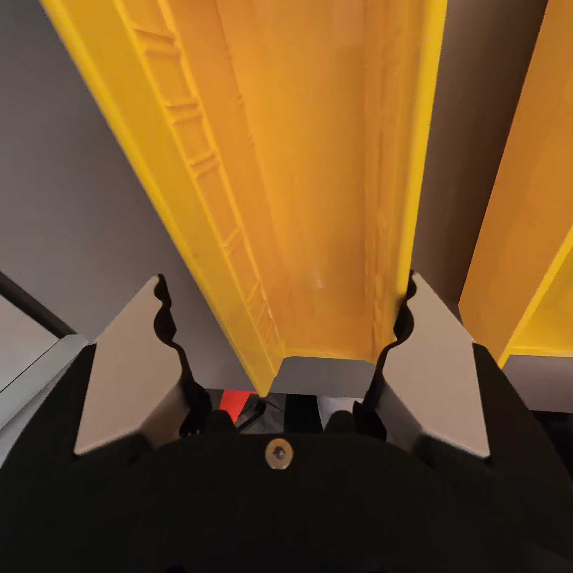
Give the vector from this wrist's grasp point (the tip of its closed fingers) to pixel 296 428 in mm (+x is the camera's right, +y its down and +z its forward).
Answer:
(30, 440, 570)

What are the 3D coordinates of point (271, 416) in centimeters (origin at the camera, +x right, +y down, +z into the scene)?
(-14.4, 127.3, 234.9)

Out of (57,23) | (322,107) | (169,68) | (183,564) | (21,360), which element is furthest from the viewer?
(21,360)

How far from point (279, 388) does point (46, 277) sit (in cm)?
43.8

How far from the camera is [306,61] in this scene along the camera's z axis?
0.144 metres

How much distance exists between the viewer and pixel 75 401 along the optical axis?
0.211ft

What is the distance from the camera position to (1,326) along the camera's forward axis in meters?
1.896

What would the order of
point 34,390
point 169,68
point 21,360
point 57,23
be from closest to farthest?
1. point 57,23
2. point 169,68
3. point 34,390
4. point 21,360

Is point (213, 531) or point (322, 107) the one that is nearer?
point (213, 531)

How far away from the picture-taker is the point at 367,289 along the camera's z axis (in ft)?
0.676

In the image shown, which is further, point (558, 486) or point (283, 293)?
point (283, 293)

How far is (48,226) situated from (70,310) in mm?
199

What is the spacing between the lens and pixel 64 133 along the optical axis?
227 mm

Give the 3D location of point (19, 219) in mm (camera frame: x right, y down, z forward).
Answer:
(-349, -87, 314)

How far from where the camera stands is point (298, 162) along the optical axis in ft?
0.584

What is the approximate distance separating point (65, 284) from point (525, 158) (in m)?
0.562

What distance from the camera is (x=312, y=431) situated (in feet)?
2.279

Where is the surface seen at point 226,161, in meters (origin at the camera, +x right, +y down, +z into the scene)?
(-0.036, -0.076, 0.146)

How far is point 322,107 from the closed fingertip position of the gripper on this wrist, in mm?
105

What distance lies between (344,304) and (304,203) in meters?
0.108

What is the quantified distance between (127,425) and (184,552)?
32 millimetres

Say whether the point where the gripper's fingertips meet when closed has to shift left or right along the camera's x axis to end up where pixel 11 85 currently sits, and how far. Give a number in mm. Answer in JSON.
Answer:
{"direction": "left", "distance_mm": 238}

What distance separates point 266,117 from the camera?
0.165 metres

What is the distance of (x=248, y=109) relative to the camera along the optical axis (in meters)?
0.163

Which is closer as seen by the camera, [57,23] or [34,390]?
[57,23]

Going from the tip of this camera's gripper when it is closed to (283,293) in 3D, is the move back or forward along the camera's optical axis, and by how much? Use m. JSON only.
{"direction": "forward", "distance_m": 0.080}

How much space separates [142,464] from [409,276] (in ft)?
0.389
